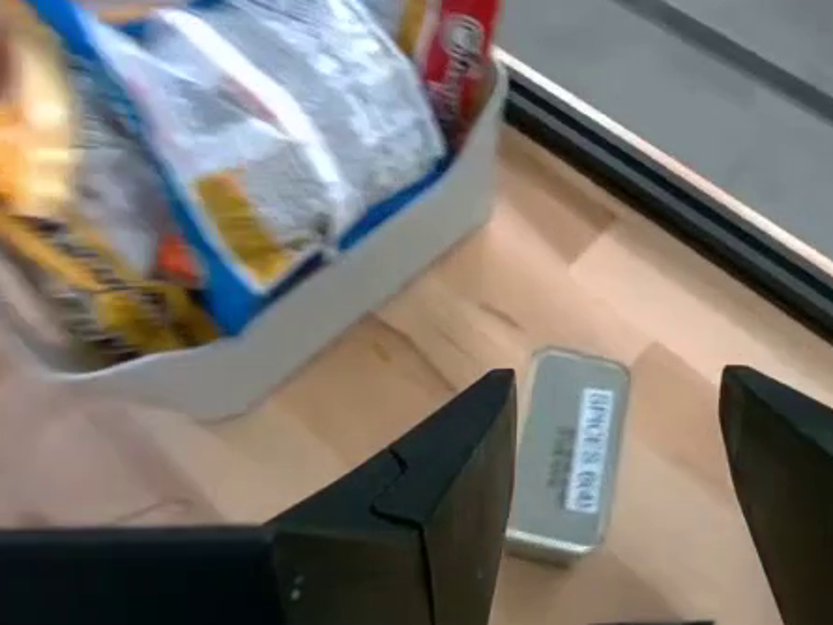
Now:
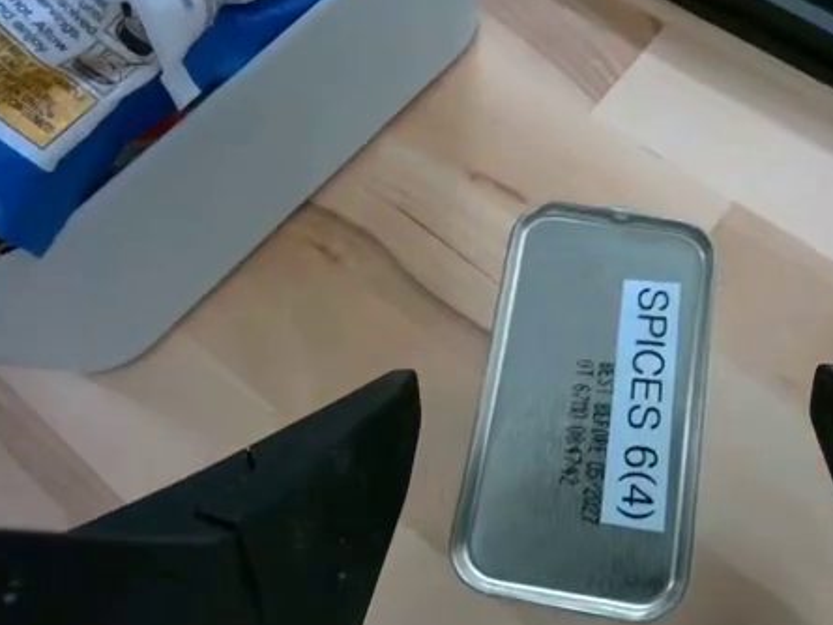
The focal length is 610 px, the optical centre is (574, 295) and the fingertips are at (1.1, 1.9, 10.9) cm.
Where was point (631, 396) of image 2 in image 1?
[583, 446]
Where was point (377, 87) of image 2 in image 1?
[430, 245]
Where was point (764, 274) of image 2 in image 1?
[666, 387]
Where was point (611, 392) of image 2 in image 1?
[574, 444]
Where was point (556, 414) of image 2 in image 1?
[548, 452]
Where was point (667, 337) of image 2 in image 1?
[604, 418]
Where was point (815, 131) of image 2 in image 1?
[710, 298]
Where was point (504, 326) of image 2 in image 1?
[524, 407]
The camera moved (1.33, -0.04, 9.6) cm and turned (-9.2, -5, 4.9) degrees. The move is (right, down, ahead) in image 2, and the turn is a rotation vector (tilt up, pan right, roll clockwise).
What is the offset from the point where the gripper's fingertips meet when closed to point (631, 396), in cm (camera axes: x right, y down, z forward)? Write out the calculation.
Match in image 1: (583, 446)
Lens distortion: small
Without the rotation = (583, 446) rotated by (9.2, 5, -4.9) degrees = (644, 342)
Shift in y = 342 - 396 = -54 px
Pixels from centre = 342 - 295 = 47 px
Depth = (focal length * move down - pixels from centre * move ahead) / shift = (610 * (-0.04) - 47 * 9.6) / (-54) = (-24.4 - 451.2) / (-54) = -475.6 / (-54) = 8.8 cm
Right of the camera = (x - centre x) * depth / focal length = (631 - 574) * 8.8 / 610 = 0.8 cm
Down from the camera = (y - centre y) * depth / focal length = (396 - 295) * 8.8 / 610 = 1.5 cm
Offset = (right, down, depth) - fingertips = (0.8, 1.5, 8.8) - (1.1, 1.9, 10.9) = (-0.3, -0.4, -2.1) cm
Would the fingertips close on that exact spot? maybe
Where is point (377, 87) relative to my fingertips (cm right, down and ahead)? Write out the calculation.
Match in image 1: (430, 245)
Lens distortion: small
Without the rotation = (430, 245) rotated by (9.2, 5, -4.9) degrees = (474, 156)
Shift in x = 474 - 377 = 97 px
Pixels from centre = 474 - 574 = -100 px
Depth = (focal length * move right - pixels from centre * move ahead) / shift = (610 * 1.33 - (-100) * 9.6) / 97 = (811.3 - (-960)) / 97 = 1771.3 / 97 = 18.3 cm
Right of the camera = (x - centre x) * depth / focal length = (377 - 574) * 18.3 / 610 = -5.9 cm
Down from the camera = (y - centre y) * depth / focal length = (87 - 295) * 18.3 / 610 = -6.2 cm
Offset = (right, down, depth) - fingertips = (-5.9, -6.2, 18.3) - (1.1, 1.9, 10.9) = (-7.0, -8.1, 7.4) cm
Would the fingertips close on that exact spot? no
